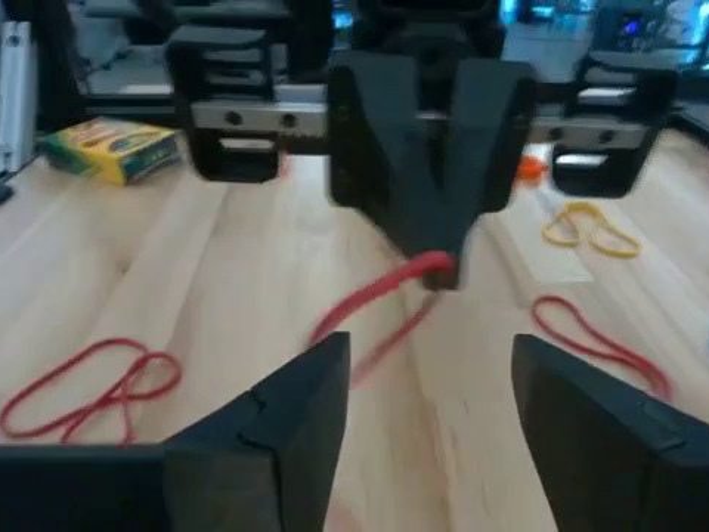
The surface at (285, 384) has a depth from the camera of 8cm.
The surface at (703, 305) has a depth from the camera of 29cm.
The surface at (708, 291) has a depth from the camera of 31cm.
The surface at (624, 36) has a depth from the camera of 377cm.
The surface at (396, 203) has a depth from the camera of 14cm.
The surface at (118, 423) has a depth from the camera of 23cm.
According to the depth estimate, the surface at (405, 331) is 28cm from the camera.
